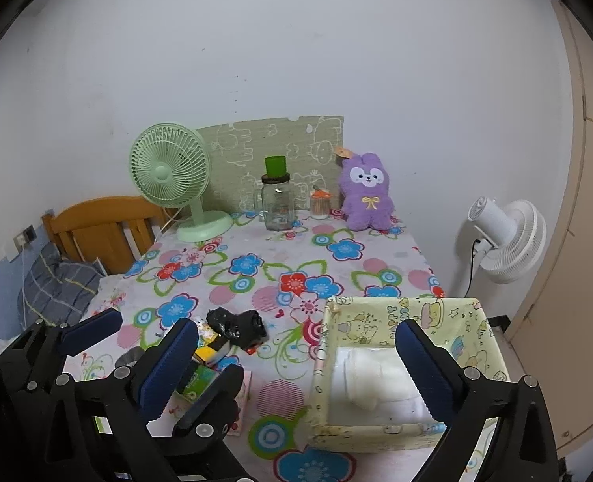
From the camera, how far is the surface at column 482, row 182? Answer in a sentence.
In this image, the depth of the surface at column 482, row 182 is roughly 644mm.
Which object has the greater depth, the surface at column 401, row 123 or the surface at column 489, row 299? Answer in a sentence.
Of the surface at column 401, row 123 and the surface at column 489, row 299, the camera is farther from the surface at column 489, row 299.
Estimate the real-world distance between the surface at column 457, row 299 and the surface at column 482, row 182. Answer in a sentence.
distance from the surface at column 457, row 299 to the surface at column 482, row 182 is roughly 668mm
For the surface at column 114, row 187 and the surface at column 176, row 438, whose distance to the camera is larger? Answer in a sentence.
Of the surface at column 114, row 187 and the surface at column 176, row 438, the camera is farther from the surface at column 114, row 187.
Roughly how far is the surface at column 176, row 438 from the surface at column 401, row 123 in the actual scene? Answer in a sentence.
The surface at column 176, row 438 and the surface at column 401, row 123 sit about 762mm from each other.
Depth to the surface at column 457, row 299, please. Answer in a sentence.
The camera sees the surface at column 457, row 299 at a depth of 239mm.
